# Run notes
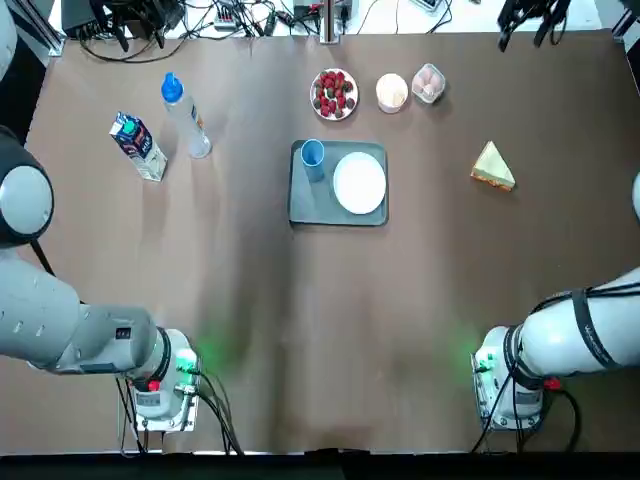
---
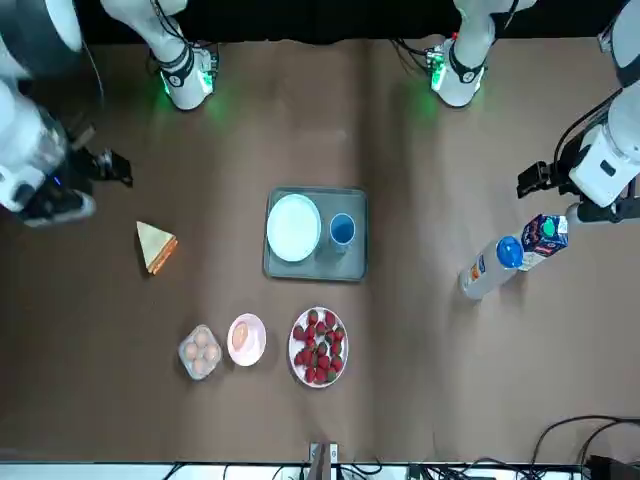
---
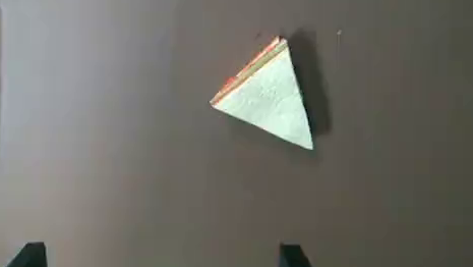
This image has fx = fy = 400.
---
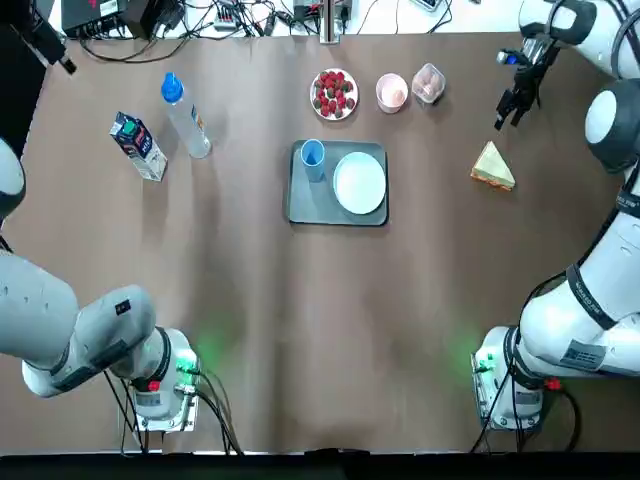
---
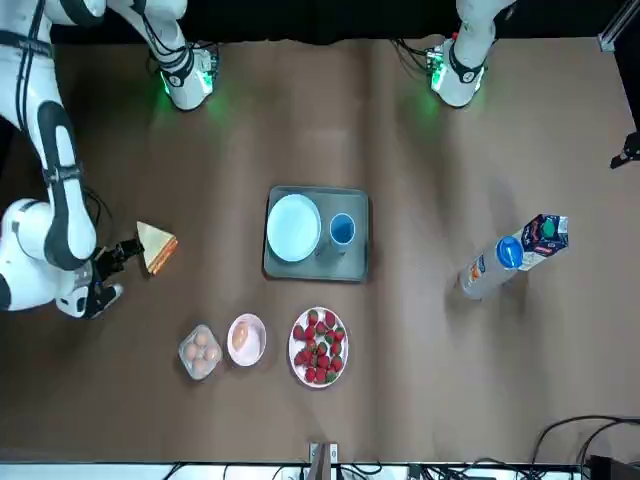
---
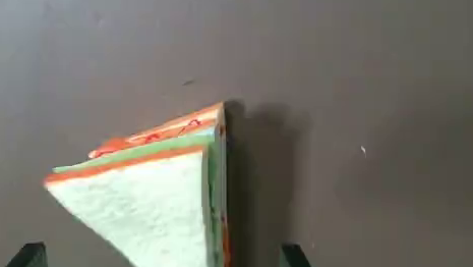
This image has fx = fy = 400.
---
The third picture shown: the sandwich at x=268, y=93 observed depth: 48.8 cm
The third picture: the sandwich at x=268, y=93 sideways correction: 10.7 cm to the right
